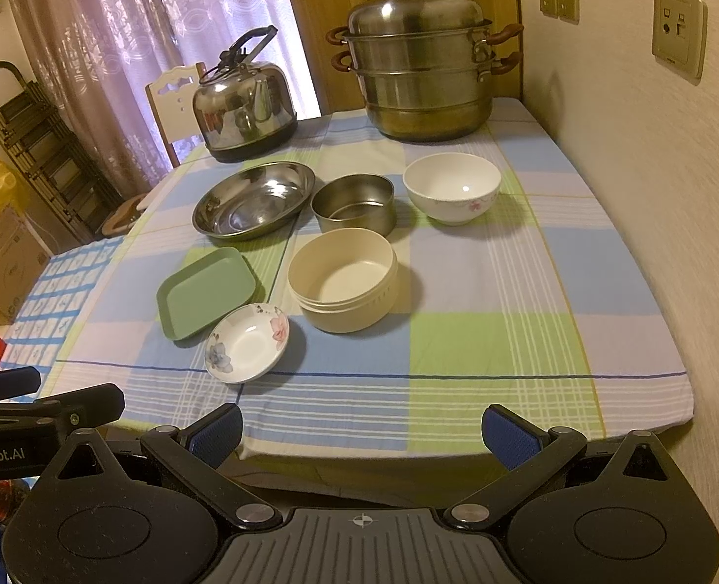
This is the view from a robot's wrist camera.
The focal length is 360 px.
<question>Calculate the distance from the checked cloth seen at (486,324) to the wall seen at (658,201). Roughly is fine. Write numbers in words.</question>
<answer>twenty-six centimetres</answer>
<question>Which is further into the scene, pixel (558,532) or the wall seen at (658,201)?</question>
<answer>the wall seen at (658,201)</answer>
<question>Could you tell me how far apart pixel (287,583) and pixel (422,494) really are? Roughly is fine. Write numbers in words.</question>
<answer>thirty-two centimetres</answer>
